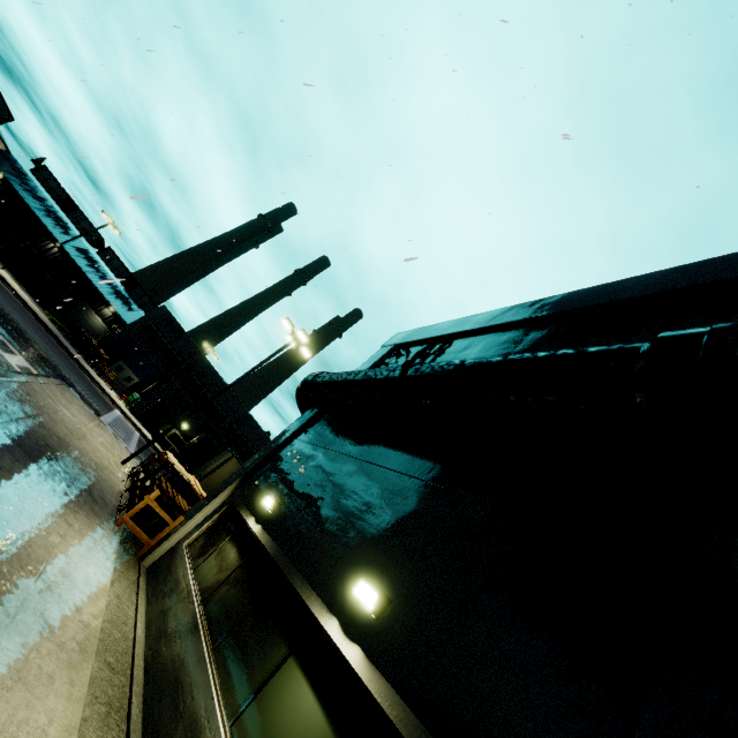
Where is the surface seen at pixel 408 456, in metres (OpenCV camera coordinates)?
(0.77, 1.68, 7.11)

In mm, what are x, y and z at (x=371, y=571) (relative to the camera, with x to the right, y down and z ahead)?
(40, 2798, 5102)

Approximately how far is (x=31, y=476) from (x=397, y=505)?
7487 millimetres

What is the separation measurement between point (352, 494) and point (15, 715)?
477cm

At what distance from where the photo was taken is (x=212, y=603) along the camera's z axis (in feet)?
22.3

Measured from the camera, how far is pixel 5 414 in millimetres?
8742

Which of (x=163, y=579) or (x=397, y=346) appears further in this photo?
(x=397, y=346)

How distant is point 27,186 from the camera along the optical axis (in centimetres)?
4300

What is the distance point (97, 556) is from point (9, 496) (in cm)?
207

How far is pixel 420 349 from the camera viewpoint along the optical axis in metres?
12.1

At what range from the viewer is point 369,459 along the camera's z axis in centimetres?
786

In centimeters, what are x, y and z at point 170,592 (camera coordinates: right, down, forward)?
(-419, 470, 778)

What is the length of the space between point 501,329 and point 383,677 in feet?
26.3

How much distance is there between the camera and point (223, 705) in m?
4.71

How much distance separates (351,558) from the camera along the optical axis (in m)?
5.55

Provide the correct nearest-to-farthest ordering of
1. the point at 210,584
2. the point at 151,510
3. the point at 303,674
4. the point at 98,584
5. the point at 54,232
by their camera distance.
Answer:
1. the point at 303,674
2. the point at 98,584
3. the point at 210,584
4. the point at 151,510
5. the point at 54,232

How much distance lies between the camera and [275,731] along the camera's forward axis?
4062 millimetres

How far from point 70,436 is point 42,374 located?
23.6ft

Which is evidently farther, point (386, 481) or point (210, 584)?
point (210, 584)

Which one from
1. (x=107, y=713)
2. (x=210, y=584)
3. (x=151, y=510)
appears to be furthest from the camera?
(x=151, y=510)

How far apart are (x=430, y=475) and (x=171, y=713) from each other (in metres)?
4.81

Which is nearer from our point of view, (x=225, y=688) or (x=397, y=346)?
(x=225, y=688)

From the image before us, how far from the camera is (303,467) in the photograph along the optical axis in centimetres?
941
